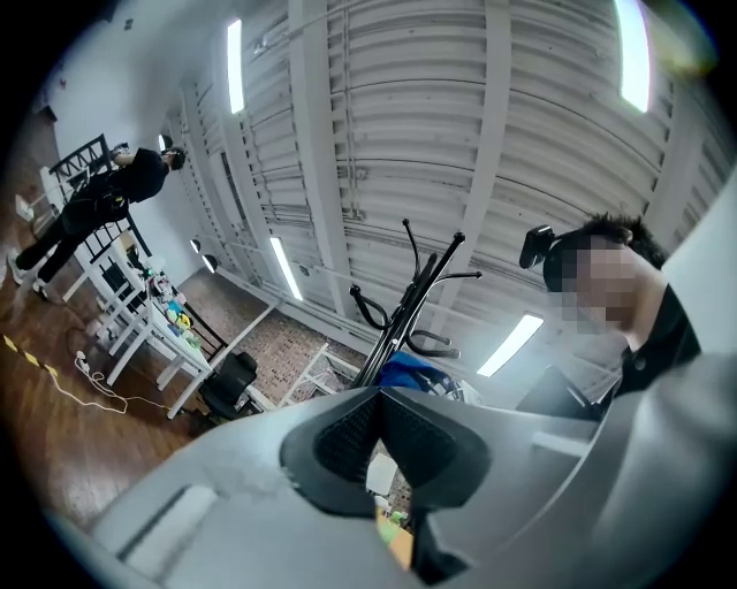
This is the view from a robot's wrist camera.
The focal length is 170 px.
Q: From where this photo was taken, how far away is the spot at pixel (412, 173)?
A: About 143.9 cm.
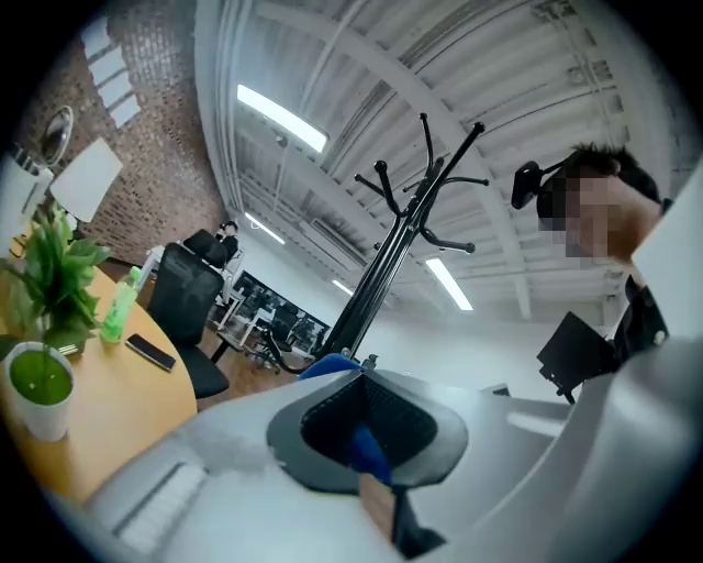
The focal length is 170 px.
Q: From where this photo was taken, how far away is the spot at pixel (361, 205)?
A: About 246.9 cm.
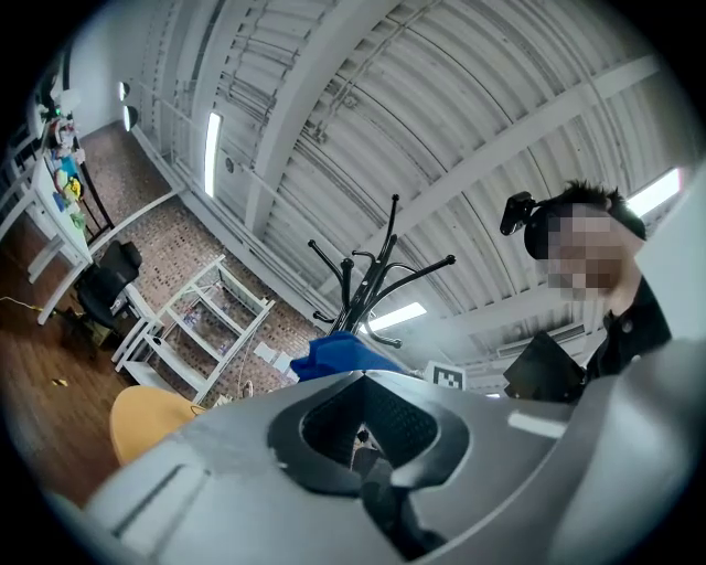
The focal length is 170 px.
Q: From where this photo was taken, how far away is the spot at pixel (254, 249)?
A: About 263.2 cm.
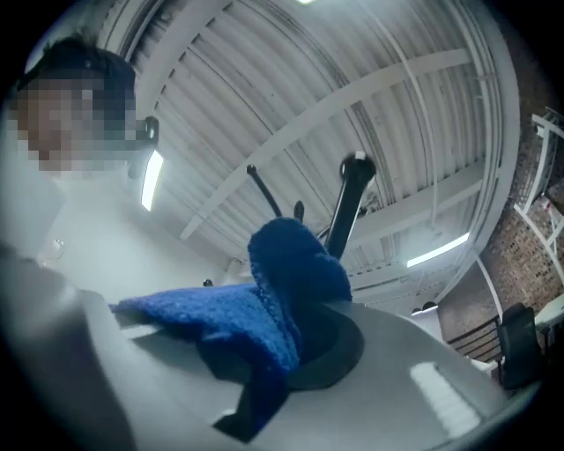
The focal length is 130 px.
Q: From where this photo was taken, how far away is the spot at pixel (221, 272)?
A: About 306.9 cm.
